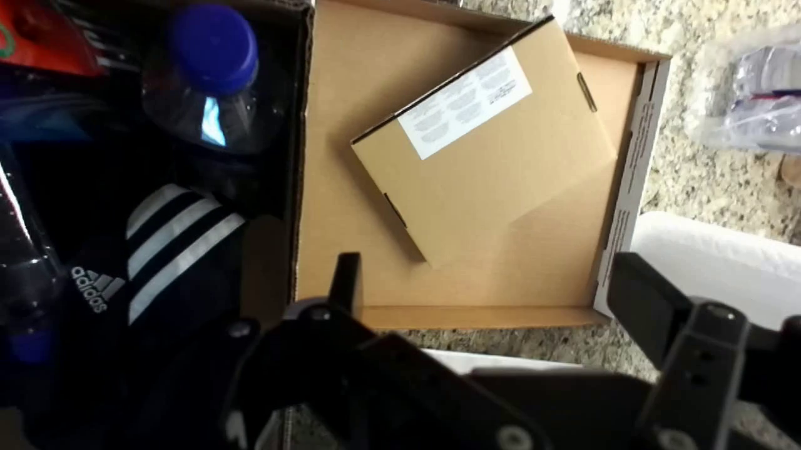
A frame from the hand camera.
> The smaller box — how wide is it in reality (m)?
about 0.220 meters
> How far into the scene is the smaller box, counting from the camera (m)?
about 0.468 meters
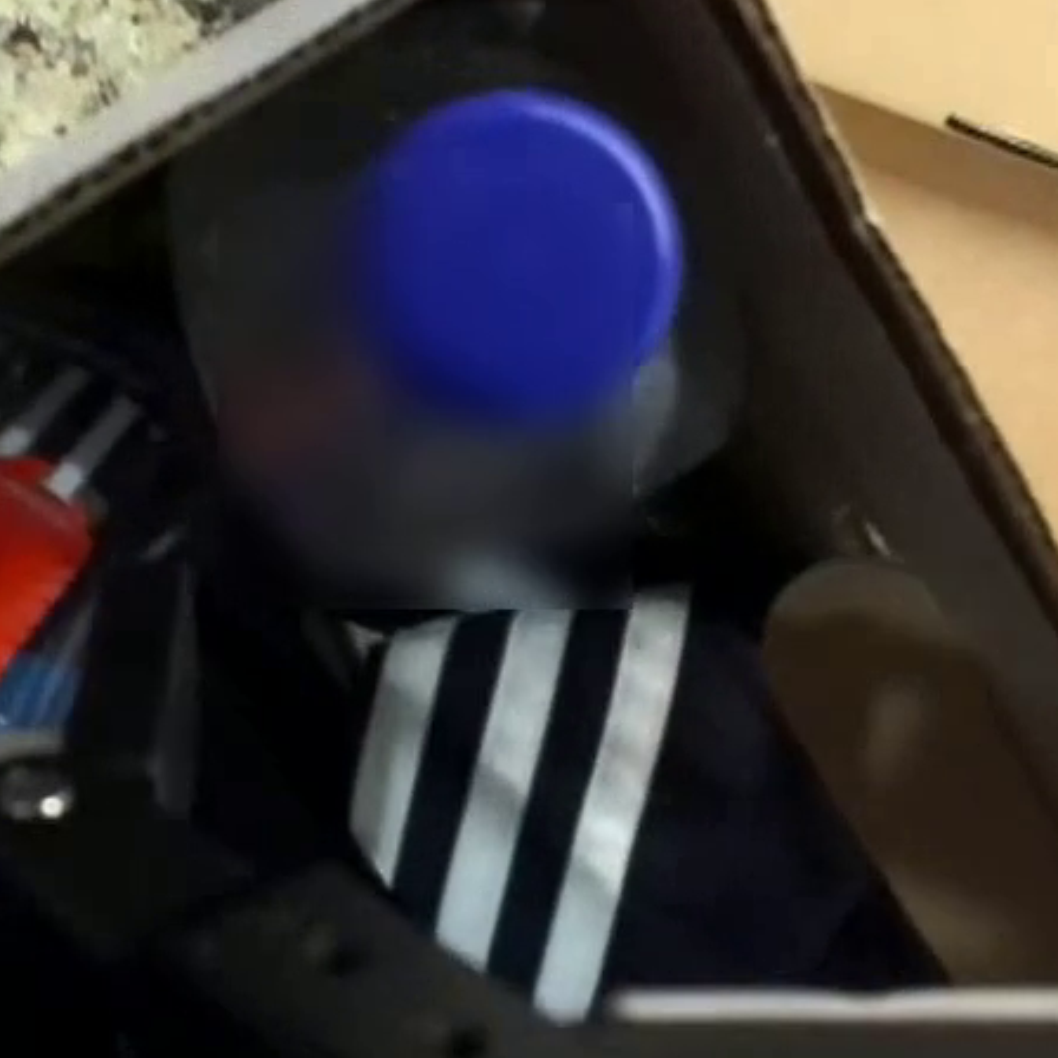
> The blue cap — how wide is it in reality (m)?
about 0.029 meters
> How far into the scene is the blue cap, counting from the camera (m)?
about 0.153 meters
